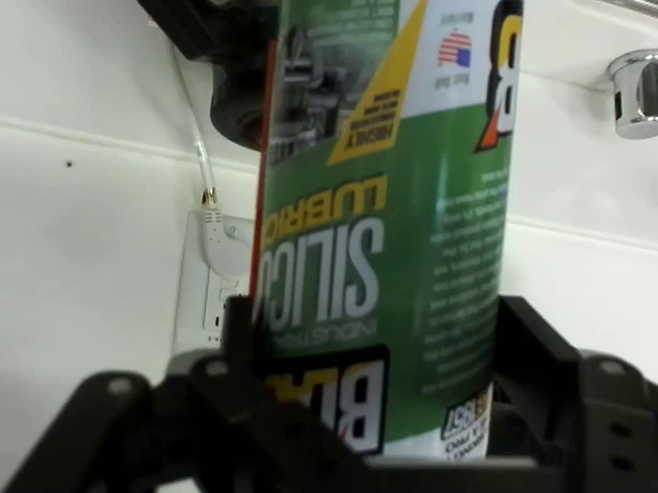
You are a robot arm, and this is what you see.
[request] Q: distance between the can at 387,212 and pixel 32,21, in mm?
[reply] Roughly 423 millimeters.
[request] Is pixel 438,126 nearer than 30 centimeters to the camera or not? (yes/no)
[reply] Yes.
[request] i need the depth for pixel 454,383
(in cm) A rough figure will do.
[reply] Roughly 14 centimeters from the viewpoint.
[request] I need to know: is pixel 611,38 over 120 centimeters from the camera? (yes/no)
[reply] No.
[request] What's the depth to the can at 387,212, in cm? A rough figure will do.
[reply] That's 13 centimeters.
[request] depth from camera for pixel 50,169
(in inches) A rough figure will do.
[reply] The depth is 17 inches.
